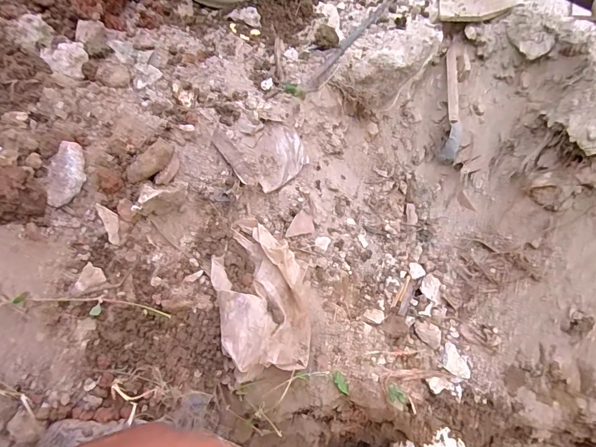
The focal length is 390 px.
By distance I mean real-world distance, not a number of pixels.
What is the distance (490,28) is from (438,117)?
0.462ft

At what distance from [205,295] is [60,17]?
1.497ft

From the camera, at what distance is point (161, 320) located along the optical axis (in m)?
0.45

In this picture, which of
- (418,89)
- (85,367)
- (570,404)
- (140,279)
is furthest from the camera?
(418,89)

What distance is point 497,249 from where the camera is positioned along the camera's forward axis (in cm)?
56.9

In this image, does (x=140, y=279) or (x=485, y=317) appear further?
(x=485, y=317)

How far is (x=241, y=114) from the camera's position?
0.54 meters

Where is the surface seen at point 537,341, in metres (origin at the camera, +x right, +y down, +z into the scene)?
(0.321, 0.159, 0.526)

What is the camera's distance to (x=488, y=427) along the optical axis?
546 mm

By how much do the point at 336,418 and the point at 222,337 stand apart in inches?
8.87

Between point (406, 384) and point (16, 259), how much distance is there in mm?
493

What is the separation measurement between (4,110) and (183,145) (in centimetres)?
20.6

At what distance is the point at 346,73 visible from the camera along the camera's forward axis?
0.56 metres

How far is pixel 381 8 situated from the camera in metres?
0.62

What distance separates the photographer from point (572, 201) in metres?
0.52

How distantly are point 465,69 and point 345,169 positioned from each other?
0.23 metres

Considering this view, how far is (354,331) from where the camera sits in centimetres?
53.9

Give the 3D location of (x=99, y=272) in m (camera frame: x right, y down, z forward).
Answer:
(-0.226, 0.056, 0.447)

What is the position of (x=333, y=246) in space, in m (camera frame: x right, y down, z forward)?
(0.052, 0.034, 0.577)

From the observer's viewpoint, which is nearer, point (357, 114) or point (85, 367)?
point (85, 367)

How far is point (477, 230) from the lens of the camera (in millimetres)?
591

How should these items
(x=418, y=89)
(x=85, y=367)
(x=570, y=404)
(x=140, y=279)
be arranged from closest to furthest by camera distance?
1. (x=85, y=367)
2. (x=140, y=279)
3. (x=570, y=404)
4. (x=418, y=89)
